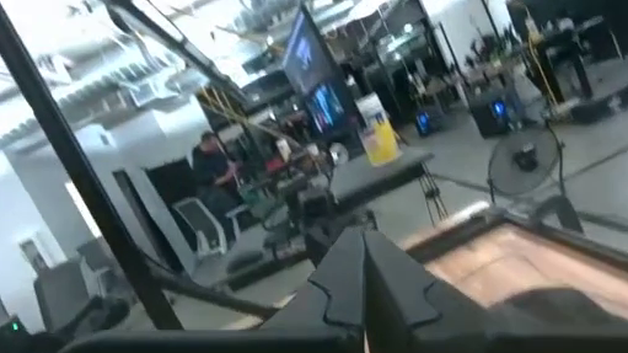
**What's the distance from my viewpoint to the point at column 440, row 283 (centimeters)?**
About 7.3 cm from the camera.

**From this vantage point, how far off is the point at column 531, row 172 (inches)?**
It's about 114.9 in away.

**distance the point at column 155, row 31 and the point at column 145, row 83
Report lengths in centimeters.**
Best guess: 199.1 cm.

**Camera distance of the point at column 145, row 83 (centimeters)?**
484.6 cm from the camera.

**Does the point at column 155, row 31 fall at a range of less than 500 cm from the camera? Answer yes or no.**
Yes

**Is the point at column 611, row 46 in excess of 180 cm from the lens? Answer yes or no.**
Yes

